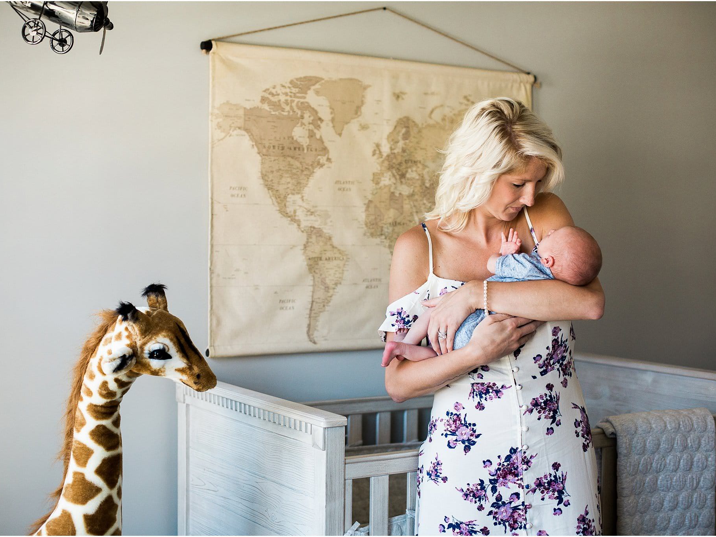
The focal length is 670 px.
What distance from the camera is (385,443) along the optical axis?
2233 mm

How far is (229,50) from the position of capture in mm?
2009

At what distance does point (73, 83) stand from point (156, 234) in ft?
1.56

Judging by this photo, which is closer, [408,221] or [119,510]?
[119,510]

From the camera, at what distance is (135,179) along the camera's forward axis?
1939 mm

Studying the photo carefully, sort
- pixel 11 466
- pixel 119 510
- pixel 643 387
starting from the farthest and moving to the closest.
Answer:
pixel 643 387
pixel 11 466
pixel 119 510

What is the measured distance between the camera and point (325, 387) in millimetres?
2242

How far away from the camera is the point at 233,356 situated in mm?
2064

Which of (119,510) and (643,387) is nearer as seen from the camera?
(119,510)

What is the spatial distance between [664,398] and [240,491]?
1.31m

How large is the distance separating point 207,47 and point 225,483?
124cm

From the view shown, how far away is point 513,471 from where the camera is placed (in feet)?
4.31

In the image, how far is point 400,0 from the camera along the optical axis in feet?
7.50

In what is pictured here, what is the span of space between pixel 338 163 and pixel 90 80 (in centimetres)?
78

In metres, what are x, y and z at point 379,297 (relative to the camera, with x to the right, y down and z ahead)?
(0.07, 0.10, 2.27)

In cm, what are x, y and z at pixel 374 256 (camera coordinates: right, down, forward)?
(5, -4, 225)

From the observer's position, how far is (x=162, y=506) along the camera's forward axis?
6.60 feet

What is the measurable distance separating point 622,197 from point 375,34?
4.00ft

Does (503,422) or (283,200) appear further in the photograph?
(283,200)

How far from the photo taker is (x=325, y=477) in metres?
1.36

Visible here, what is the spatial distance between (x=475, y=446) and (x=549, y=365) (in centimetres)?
22

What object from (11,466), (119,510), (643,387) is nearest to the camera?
(119,510)

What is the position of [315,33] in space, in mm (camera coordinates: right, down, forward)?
(-138, -754, 2158)
